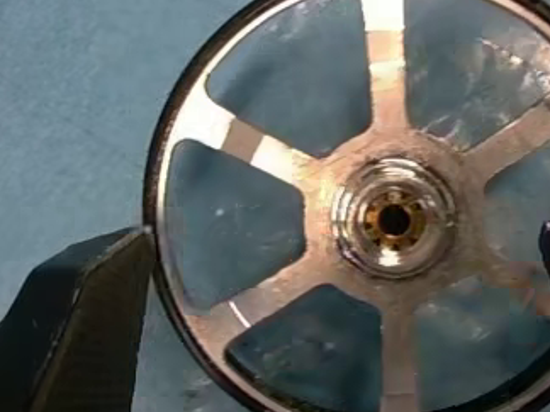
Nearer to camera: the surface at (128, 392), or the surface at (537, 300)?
the surface at (128, 392)

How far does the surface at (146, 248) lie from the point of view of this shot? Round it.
roughly 4 inches

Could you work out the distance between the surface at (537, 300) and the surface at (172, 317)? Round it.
roughly 3 inches

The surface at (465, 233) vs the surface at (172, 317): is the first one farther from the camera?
no

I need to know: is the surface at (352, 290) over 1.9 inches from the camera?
yes

